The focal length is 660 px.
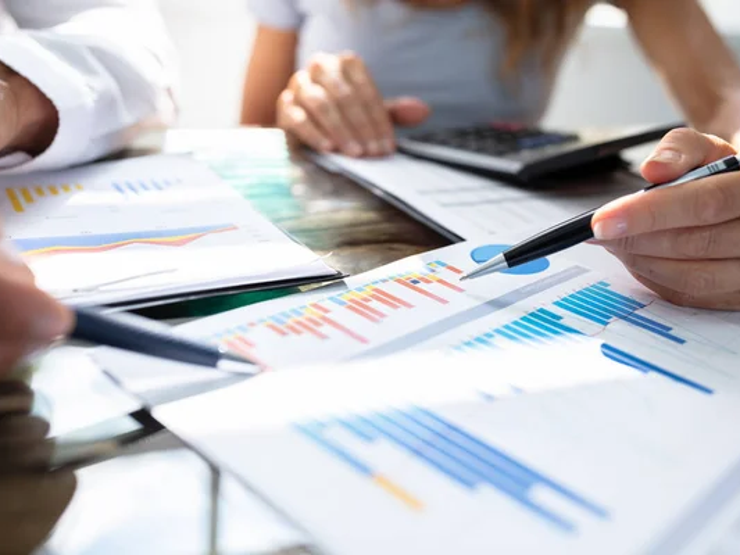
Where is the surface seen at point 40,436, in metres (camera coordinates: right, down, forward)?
(-0.11, 0.05, 0.22)

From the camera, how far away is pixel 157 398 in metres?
0.23

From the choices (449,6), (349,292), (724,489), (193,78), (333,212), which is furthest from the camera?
(193,78)

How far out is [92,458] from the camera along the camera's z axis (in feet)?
0.70

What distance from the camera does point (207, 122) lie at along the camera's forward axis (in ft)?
5.18

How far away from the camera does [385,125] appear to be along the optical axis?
609 millimetres

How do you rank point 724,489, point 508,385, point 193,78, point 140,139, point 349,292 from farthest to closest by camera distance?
point 193,78, point 140,139, point 349,292, point 508,385, point 724,489

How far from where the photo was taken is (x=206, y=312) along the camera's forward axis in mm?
300

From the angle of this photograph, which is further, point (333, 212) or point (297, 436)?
point (333, 212)

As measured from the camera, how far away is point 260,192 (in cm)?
48

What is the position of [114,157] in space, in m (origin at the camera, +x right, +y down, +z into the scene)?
(-0.20, -0.09, 0.52)

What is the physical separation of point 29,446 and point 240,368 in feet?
0.25

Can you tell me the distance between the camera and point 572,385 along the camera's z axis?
26 centimetres

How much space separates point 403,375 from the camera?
0.26 m

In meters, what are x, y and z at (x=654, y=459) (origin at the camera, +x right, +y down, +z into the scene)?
(0.09, 0.06, 0.22)

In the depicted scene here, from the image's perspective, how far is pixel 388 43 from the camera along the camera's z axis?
0.83 m

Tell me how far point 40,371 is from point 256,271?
109mm

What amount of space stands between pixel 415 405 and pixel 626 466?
0.24 feet

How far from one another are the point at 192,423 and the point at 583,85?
1.50 metres

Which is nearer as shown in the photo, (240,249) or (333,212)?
(240,249)

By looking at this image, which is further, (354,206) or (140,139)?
(140,139)

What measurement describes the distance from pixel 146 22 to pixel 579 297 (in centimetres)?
45

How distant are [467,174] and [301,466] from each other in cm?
40
